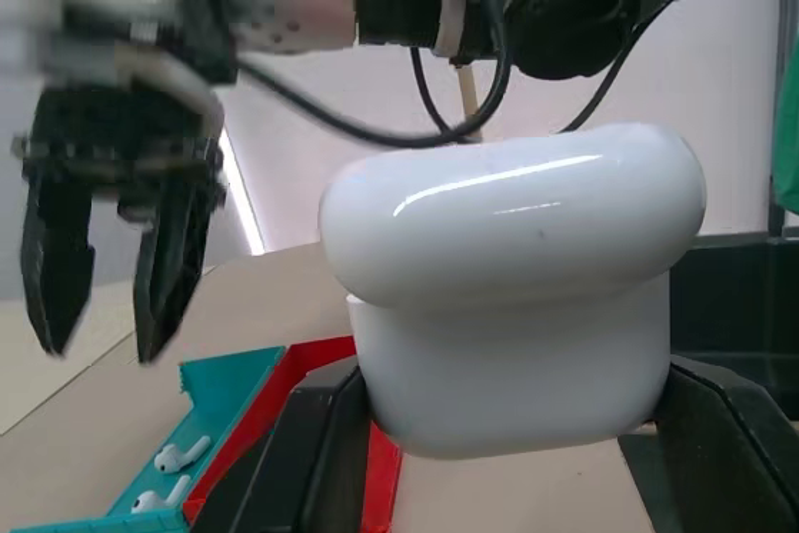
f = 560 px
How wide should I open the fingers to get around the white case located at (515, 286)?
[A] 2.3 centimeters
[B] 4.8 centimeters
B
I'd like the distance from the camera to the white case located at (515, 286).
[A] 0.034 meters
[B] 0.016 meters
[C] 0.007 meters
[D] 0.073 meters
D
